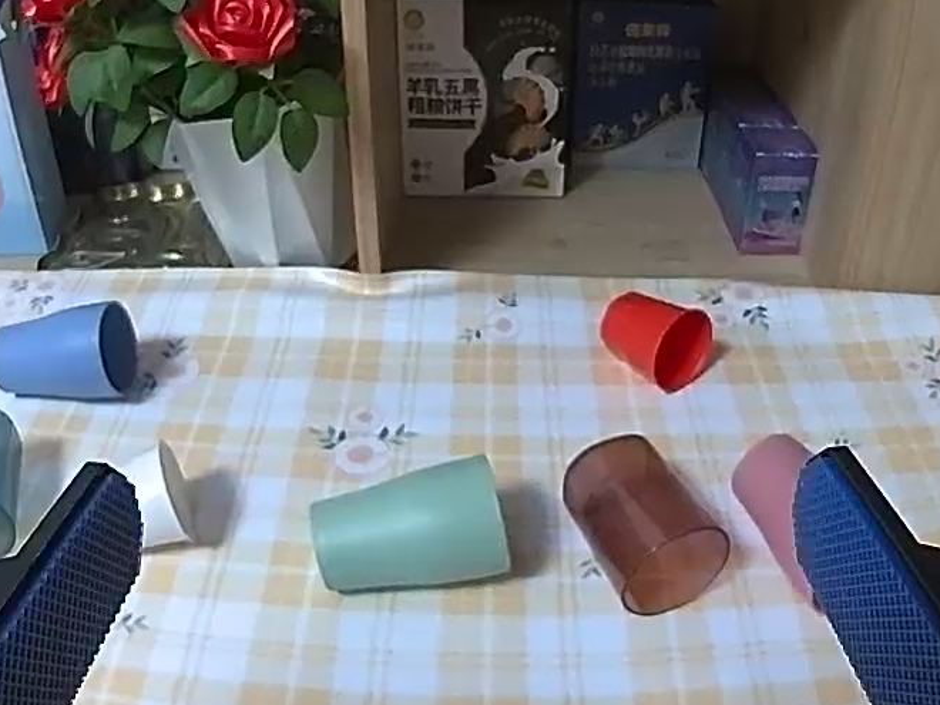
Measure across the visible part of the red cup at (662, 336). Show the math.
Real span ≈ 8.8 cm
Endpoints: (612, 302), (705, 366)
Apparent span = √((705 - 612)² + (366 - 302)²) = 113 px
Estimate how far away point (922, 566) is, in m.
0.085
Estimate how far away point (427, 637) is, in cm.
46.5
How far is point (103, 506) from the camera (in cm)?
10.3
